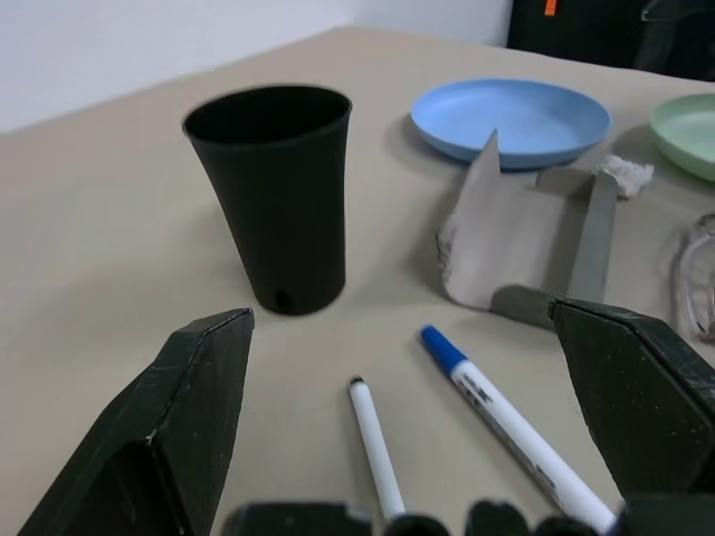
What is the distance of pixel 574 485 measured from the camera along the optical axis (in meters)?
0.183

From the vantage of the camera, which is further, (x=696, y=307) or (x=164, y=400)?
(x=696, y=307)

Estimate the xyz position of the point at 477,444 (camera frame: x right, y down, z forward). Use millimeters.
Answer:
(58, 86, 213)

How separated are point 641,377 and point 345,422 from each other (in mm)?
172

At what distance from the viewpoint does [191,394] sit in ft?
0.218

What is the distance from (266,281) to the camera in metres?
0.262

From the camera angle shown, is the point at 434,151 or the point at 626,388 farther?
the point at 434,151

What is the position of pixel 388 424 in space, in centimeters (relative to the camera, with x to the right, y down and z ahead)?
(1.5, 7.9, 22.2)

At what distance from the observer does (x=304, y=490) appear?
0.199 meters

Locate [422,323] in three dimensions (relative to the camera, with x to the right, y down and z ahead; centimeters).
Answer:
(3.9, 3.3, 27.1)

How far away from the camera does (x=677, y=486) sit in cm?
6.3

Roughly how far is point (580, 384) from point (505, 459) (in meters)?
0.136

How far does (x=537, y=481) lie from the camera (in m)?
0.198

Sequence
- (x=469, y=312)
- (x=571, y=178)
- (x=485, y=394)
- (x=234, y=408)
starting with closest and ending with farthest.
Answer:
(x=234, y=408)
(x=485, y=394)
(x=469, y=312)
(x=571, y=178)

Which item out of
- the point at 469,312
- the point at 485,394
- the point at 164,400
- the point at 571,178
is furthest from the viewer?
the point at 571,178

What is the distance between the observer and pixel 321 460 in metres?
0.209

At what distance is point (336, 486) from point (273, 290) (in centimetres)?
11.6

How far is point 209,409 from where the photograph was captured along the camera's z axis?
0.072 metres

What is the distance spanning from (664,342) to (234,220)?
205mm

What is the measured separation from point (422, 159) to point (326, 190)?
21.9 centimetres

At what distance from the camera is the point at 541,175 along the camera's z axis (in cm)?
37.4

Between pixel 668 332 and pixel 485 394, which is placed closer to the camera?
pixel 668 332

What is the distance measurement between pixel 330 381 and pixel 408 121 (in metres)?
0.346
